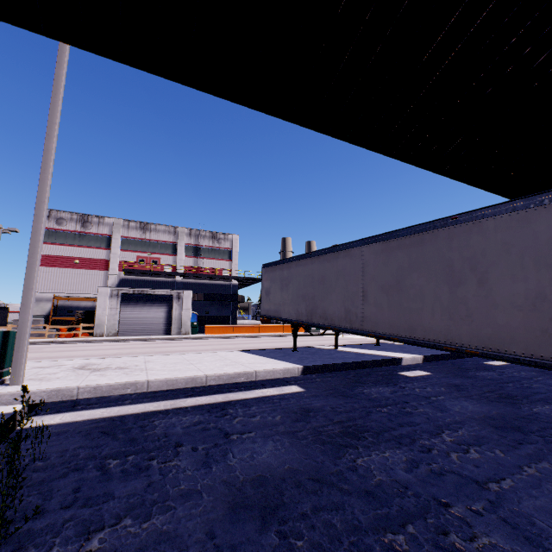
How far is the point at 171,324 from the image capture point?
29844mm

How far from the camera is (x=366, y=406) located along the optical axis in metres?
6.04

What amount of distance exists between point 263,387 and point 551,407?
6.63m

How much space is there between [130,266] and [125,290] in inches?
351

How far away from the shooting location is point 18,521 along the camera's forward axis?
269 cm

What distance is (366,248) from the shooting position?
26.3 ft

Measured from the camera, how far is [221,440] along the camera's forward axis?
439 centimetres

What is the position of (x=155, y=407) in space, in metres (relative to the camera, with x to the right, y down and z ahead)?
(-2.50, 2.73, 5.73)

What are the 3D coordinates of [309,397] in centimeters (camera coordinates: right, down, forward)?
(79, 289, 659)

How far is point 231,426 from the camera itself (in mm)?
4902

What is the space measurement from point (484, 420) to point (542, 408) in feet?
6.56

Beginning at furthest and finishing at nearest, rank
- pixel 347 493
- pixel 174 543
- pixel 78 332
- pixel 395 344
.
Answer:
1. pixel 78 332
2. pixel 395 344
3. pixel 347 493
4. pixel 174 543

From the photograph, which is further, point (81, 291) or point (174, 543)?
point (81, 291)

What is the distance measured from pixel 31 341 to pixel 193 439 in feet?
79.1

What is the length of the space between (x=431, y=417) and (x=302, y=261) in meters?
6.97

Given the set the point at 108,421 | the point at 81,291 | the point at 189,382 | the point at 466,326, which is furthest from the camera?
the point at 81,291

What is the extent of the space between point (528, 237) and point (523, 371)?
814 cm

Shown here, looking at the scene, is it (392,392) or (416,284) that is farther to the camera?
(392,392)

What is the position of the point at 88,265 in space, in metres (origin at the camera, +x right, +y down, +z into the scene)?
(-23.15, -1.33, 34.06)

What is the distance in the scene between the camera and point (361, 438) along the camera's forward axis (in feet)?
14.9

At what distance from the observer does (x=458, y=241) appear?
18.7 feet

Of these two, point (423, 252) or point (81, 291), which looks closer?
point (423, 252)

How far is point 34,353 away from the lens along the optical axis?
48.1ft
